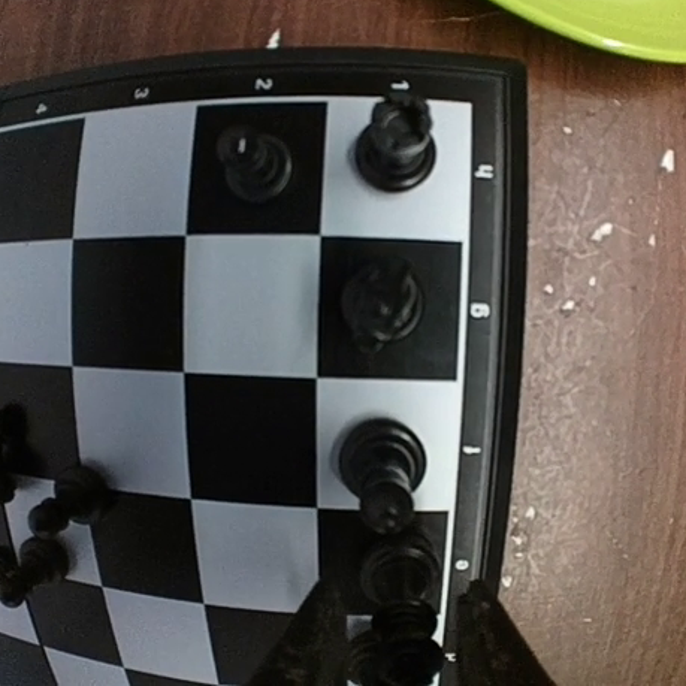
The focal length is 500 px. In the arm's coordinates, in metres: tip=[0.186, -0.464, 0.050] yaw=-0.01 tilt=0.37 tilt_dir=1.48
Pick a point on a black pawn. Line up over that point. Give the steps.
Black pawn: at (81, 495)
Spot straight below the gripper: (401, 602)
Gap right in the image ~ -0.079 m
Gap up in the image ~ 0.015 m
Image right, in the arm's axes = (cos(yaw), sin(yaw)) = (cos(-0.01), sin(-0.01)) = (1.000, -0.010)
Image up, in the arm's axes = (-sin(yaw), cos(yaw)) = (0.010, 1.000)
Move = gap right * image right + gap up * image up = -0.079 * (1.000, -0.010) + 0.015 * (0.010, 1.000) = (-0.079, 0.016) m
Goal = tip + move = (0.186, -0.464) + (-0.079, 0.016) = (0.107, -0.448) m
Length of the move = sqrt((-0.079)**2 + 0.016**2) = 0.081 m
Lined up before moving (within 0.02 m)? 0.081 >= 0.02, so no
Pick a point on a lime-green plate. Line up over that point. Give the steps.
Lime-green plate: at (656, 14)
Spot straight below the gripper: (401, 602)
Gap right in the image ~ 0.076 m
Gap up in the image ~ 0.148 m
Image right, in the arm's axes = (cos(yaw), sin(yaw)) = (cos(-0.01), sin(-0.01)) = (1.000, -0.010)
Image up, in the arm's axes = (-sin(yaw), cos(yaw)) = (0.010, 1.000)
Move = gap right * image right + gap up * image up = 0.076 * (1.000, -0.010) + 0.148 * (0.010, 1.000) = (0.077, 0.147) m
Goal = tip + move = (0.186, -0.464) + (0.077, 0.147) = (0.263, -0.317) m
Length of the move = sqrt(0.077**2 + 0.147**2) = 0.166 m
Lined up before moving (within 0.02 m)? 0.166 >= 0.02, so no
